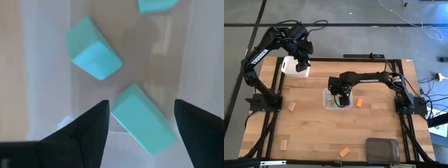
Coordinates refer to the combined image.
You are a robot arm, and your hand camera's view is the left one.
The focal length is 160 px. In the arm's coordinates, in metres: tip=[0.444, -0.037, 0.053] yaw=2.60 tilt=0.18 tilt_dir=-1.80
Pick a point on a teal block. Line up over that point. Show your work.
Teal block: pixel (143, 118)
Where the gripper would land: (142, 94)
Error right in the picture: about 0.002 m
Error up in the picture: about -0.019 m
Picture right, in the arm's axes = (cos(yaw), sin(yaw)) = (cos(2.60), sin(2.60)) = (-0.857, 0.516)
Picture up, in the arm's axes = (-sin(yaw), cos(yaw)) = (-0.516, -0.857)
Move = error right * picture right + error up * picture up = 0.002 * (-0.857, 0.516) + (-0.019) * (-0.516, -0.857) = (0.008, 0.017) m
New position = tip + move = (0.444, -0.037) + (0.008, 0.017) = (0.452, -0.020) m
Distance to move = sqrt(0.008^2 + 0.017^2) = 0.019 m
Already lined up (within 0.02 m)? 0.019 < 0.02, so yes
